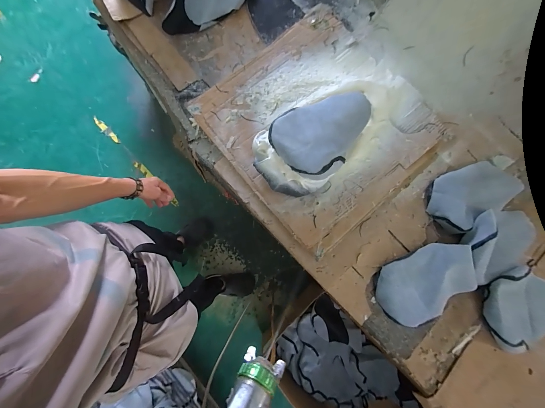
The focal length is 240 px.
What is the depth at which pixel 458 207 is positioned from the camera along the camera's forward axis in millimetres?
641

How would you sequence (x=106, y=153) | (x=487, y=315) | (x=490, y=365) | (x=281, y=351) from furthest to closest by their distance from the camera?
(x=106, y=153), (x=281, y=351), (x=490, y=365), (x=487, y=315)

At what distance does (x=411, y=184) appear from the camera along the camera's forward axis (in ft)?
2.27

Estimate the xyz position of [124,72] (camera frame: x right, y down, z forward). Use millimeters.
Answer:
(-959, -852, 1538)

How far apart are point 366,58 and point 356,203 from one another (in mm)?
467

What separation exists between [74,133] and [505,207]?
2168 mm

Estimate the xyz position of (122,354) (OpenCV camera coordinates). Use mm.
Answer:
(-227, 228, 359)

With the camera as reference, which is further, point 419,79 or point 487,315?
point 419,79

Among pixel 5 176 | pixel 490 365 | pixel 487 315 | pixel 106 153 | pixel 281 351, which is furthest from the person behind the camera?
pixel 106 153

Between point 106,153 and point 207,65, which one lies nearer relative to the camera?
point 207,65

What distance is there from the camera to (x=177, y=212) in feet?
4.56

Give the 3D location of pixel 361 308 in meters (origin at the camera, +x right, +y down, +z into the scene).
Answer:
(0.239, 0.281, 0.640)

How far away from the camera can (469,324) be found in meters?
0.69

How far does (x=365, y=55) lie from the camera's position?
29.24 inches

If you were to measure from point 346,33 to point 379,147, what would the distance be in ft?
1.27

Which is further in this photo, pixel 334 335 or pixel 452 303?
pixel 334 335

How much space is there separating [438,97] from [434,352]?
0.77m

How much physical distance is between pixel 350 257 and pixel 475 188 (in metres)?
0.41

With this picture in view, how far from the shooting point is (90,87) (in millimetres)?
1574

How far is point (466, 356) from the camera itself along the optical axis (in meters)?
0.72

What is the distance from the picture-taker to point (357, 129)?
0.61m

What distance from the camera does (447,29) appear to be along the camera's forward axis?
2.255 ft

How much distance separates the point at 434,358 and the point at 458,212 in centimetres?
40.7
